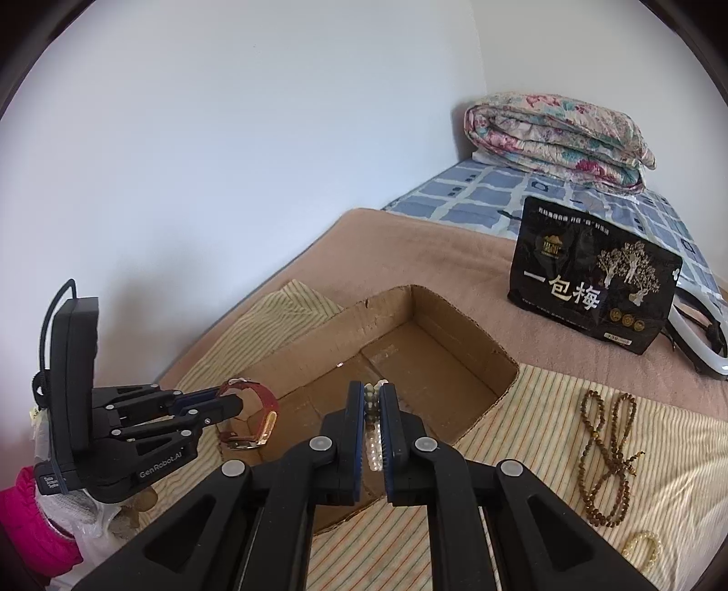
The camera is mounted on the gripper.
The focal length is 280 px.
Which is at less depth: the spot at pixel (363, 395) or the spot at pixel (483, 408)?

The spot at pixel (363, 395)

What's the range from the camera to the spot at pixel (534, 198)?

0.270 meters

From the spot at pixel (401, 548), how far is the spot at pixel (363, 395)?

0.178 meters

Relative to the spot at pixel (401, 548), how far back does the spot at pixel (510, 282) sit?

0.167 meters

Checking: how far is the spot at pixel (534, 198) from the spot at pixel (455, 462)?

0.325 meters

